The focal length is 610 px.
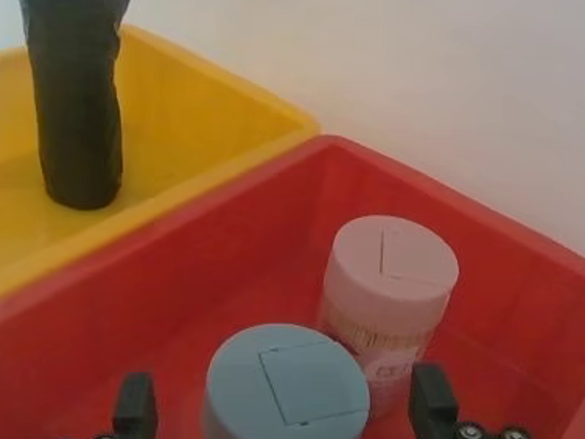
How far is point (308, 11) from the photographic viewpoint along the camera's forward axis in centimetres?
36.9

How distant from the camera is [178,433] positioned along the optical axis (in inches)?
9.88

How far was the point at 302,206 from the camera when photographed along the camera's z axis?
329 millimetres

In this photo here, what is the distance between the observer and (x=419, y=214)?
30.5cm

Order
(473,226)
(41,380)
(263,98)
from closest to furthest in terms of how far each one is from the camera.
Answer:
1. (41,380)
2. (473,226)
3. (263,98)

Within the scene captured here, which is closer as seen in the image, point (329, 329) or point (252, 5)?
point (329, 329)

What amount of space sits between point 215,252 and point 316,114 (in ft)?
0.478

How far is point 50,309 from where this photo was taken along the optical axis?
213mm

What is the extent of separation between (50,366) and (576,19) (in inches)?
10.62

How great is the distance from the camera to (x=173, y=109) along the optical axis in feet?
1.291

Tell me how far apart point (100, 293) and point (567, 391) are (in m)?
0.212

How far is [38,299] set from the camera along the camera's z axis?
8.16 inches

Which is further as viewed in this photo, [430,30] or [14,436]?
[430,30]

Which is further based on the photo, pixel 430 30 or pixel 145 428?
pixel 430 30

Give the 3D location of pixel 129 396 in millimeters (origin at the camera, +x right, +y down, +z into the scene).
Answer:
(-43, 47, 158)

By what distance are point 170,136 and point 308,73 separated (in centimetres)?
9.9

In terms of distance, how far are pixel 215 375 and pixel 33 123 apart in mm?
255

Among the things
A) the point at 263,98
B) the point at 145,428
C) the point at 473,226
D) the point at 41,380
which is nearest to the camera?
the point at 145,428

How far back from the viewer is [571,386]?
280 mm

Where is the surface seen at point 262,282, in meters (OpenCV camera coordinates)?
(-0.016, 0.034, 0.326)

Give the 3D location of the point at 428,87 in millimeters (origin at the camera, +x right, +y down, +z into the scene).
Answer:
(74, -71, 341)

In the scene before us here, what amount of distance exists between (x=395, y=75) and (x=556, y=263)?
13.9 cm

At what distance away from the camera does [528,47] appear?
30.1 centimetres
